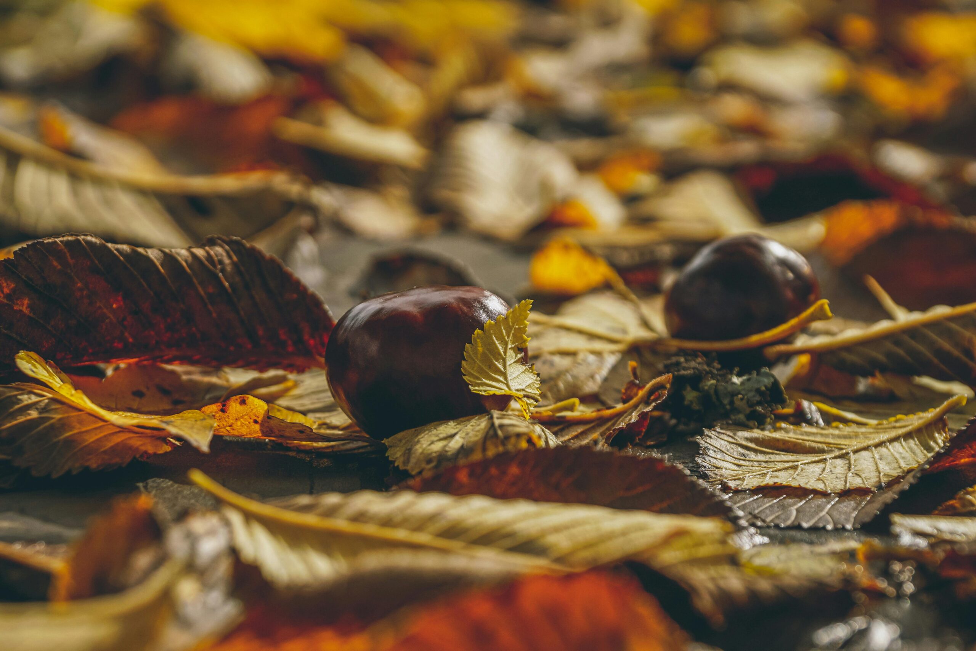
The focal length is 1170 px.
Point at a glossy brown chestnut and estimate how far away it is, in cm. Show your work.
Pixel: (409, 357)
Opposite edges: (337, 400), (503, 301)
Size in pixels = √((503 - 337)² + (400 - 301)²) = 193 px
Real size ≈ 3.5 cm
Distance = focal length · real size / size in pixels = 1170 · 3.5 / 193 = 21.2 cm
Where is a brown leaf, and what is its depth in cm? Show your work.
Pixel: (582, 482)
Opposite edges: (406, 482), (734, 508)
Size in pixels = √((734 - 406)² + (508 - 482)²) = 329 px
Real size ≈ 5.3 cm
Distance = focal length · real size / size in pixels = 1170 · 5.3 / 329 = 18.8 cm
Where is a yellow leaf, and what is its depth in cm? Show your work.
Pixel: (466, 440)
Opposite edges: (387, 452), (546, 428)
Size in pixels = √((546 - 387)² + (452 - 428)²) = 161 px
Real size ≈ 2.7 cm
Distance = focal length · real size / size in pixels = 1170 · 2.7 / 161 = 19.6 cm
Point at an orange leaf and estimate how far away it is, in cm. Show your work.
Pixel: (107, 550)
Opposite edges: (63, 600), (151, 498)
Size in pixels = √((151 - 63)² + (600 - 498)²) = 135 px
Real size ≈ 1.8 cm
Distance = focal length · real size / size in pixels = 1170 · 1.8 / 135 = 15.6 cm
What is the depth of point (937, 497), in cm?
20.6
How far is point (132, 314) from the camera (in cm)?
22.1
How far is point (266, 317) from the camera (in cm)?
23.3
